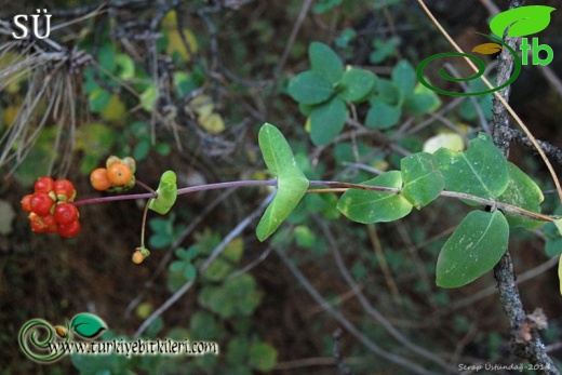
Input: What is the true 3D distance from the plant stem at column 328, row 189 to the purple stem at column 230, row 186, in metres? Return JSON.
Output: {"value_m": 0.035}
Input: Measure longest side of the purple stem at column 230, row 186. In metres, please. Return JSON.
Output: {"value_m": 0.110}
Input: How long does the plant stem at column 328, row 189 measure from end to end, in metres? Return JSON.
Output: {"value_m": 0.176}
